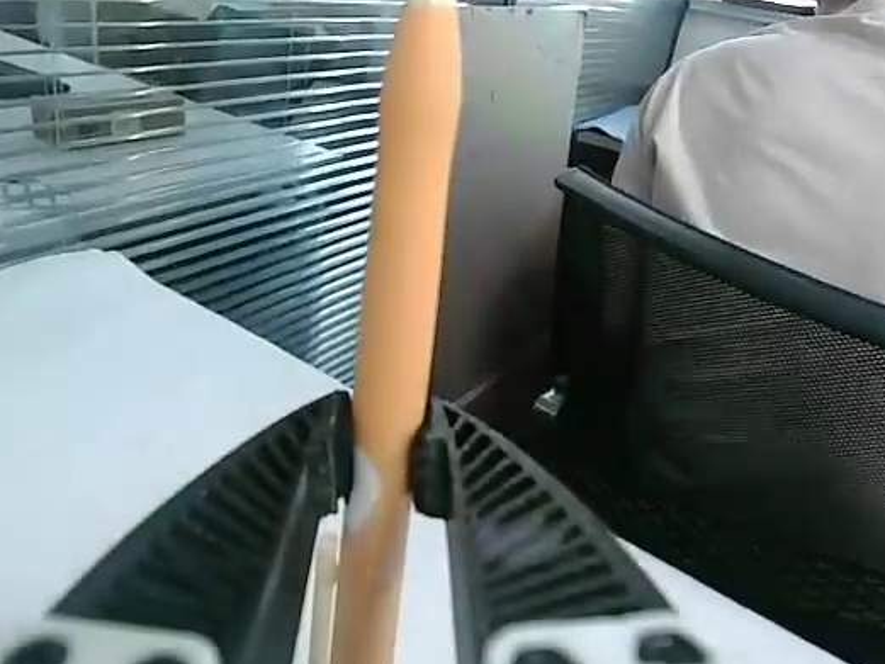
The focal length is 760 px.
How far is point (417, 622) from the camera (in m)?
0.410
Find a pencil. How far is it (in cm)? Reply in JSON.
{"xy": [411, 226], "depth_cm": 12.4}
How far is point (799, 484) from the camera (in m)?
0.667
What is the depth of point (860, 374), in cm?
58.6
